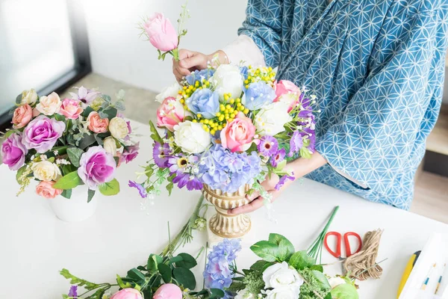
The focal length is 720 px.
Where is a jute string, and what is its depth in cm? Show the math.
Location: (366, 259)
Opposite edges: (358, 279), (377, 229)
Span in pixels = √((377 − 358)² + (279 − 229)²) = 53 px
Real span ≈ 10.5 cm
Depth = focal length × real span ÷ span in pixels = 720 × 10.5 ÷ 53 = 142.6 cm
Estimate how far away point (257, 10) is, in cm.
177.4
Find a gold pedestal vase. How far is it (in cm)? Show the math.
Location: (222, 216)
Opposite edges: (220, 190), (236, 237)
Span in pixels = √((236 − 220)² + (237 − 190)²) = 50 px
Real span ≈ 10.1 cm
Depth = focal length × real span ÷ span in pixels = 720 × 10.1 ÷ 50 = 145.4 cm
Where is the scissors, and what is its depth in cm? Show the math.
Location: (339, 243)
Opposite edges: (323, 244), (361, 244)
Span in pixels = 361 − 323 = 38 px
Real span ≈ 7.7 cm
Depth = focal length × real span ÷ span in pixels = 720 × 7.7 ÷ 38 = 145.9 cm
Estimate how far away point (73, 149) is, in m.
1.417
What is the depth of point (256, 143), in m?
1.253
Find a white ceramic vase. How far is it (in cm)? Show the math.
Location: (74, 205)
Opposite edges: (52, 209), (97, 200)
Span in pixels = √((97 − 52)² + (209 − 200)²) = 46 px
Real span ≈ 9.6 cm
Depth = focal length × real span ÷ span in pixels = 720 × 9.6 ÷ 46 = 150.3 cm
